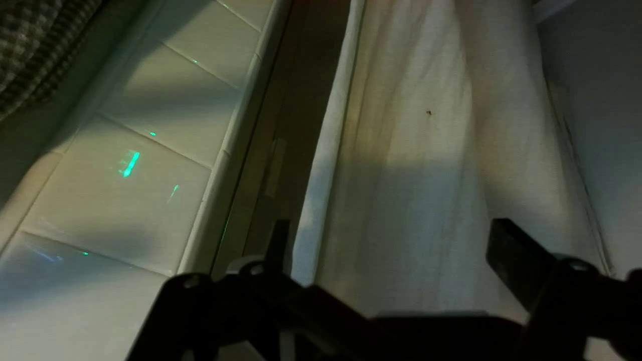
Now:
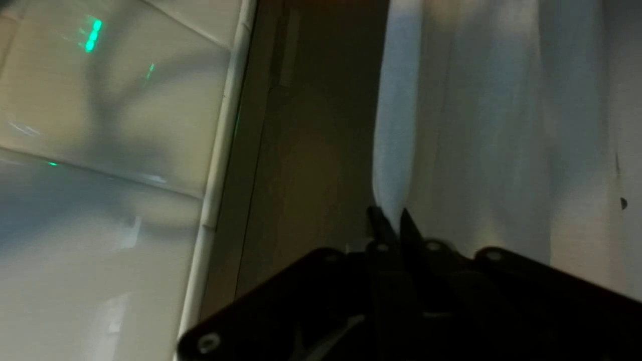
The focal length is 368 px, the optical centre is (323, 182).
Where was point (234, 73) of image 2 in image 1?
[212, 185]
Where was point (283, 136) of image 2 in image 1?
[266, 236]
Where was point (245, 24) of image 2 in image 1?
[224, 149]
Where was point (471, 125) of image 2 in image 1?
[401, 218]
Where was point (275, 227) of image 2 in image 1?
hidden
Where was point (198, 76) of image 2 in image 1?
[183, 186]
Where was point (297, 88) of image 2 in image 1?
[280, 197]
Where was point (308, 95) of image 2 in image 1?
[289, 202]
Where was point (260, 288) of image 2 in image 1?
on the gripper
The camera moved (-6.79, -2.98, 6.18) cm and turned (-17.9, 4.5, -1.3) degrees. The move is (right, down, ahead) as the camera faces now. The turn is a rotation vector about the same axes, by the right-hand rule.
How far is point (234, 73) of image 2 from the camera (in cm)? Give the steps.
Same point in image 1: (212, 185)
Lens distortion: small
Without the rotation = (212, 185) rotated by (17.9, -4.5, 1.3) degrees = (174, 62)
Parallax in x = 174 - 234 = -60 px
Pixels from centre = 174 - 323 = -149 px
Depth = (focal length * move right - pixels from centre * move ahead) / parallax = (368 * (-6.79) - (-149) * 6.18) / (-60) = (-2498.72 - (-920.82)) / (-60) = -1577.9 / (-60) = 26.3 cm
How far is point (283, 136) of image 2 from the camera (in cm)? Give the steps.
Same point in image 1: (266, 236)
Lens distortion: small
Without the rotation = (266, 236) rotated by (17.9, -4.5, 1.3) degrees = (236, 118)
Parallax in x = 236 - 283 = -47 px
Pixels from centre = 236 - 323 = -87 px
Depth = (focal length * move right - pixels from centre * move ahead) / parallax = (368 * (-6.79) - (-87) * 6.18) / (-47) = (-2498.72 - (-537.66)) / (-47) = -1961.06 / (-47) = 41.7 cm
